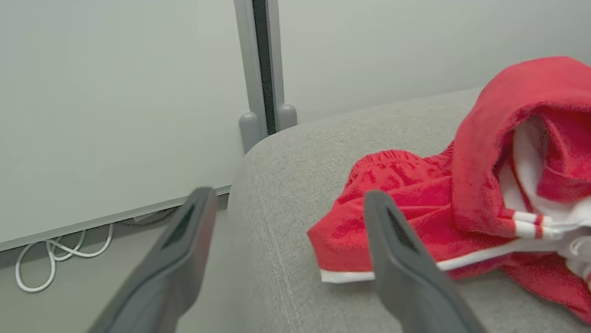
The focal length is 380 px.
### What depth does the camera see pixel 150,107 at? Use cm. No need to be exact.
About 69 centimetres from the camera.

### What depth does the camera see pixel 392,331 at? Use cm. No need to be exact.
About 23 centimetres from the camera.

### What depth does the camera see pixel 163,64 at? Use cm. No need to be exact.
About 66 centimetres from the camera.

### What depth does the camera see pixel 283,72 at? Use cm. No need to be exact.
About 75 centimetres from the camera.

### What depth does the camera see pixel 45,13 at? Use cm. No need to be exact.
About 56 centimetres from the camera.

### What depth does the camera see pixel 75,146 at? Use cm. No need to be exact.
About 68 centimetres from the camera.

